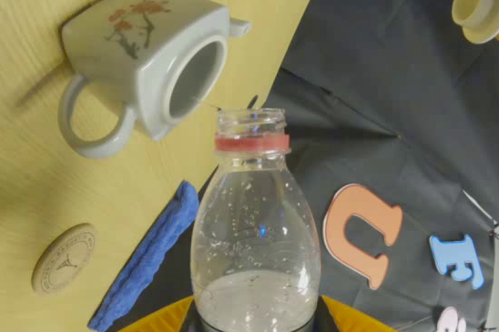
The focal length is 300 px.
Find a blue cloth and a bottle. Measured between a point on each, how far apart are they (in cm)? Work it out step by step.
Blue cloth: pixel (126, 285), depth ≈ 43.6 cm
Bottle: pixel (255, 232), depth ≈ 10.4 cm
Offset in the image plane ≈ 26.4 cm
Depth offset = 43.6 - 10.4 = 33.2 cm
Distance = √(offset in the image plane² + depth offset²) = √(26.4² + 33.2²) = 42.4 cm
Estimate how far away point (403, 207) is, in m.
0.852
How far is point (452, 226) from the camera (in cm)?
85.8
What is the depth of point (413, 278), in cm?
77.7
